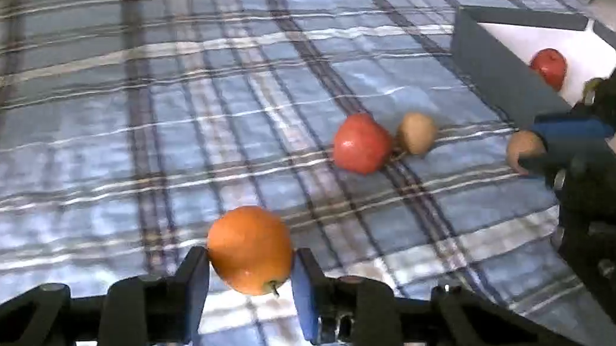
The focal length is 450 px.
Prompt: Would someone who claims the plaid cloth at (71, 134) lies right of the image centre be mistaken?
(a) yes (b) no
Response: (a)

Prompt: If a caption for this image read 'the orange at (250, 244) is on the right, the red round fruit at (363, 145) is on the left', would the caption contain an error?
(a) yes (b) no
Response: (a)

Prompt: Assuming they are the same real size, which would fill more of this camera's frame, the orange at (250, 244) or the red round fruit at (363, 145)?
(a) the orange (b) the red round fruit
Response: (a)

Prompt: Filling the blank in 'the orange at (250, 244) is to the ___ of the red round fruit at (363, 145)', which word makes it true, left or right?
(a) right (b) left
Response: (b)

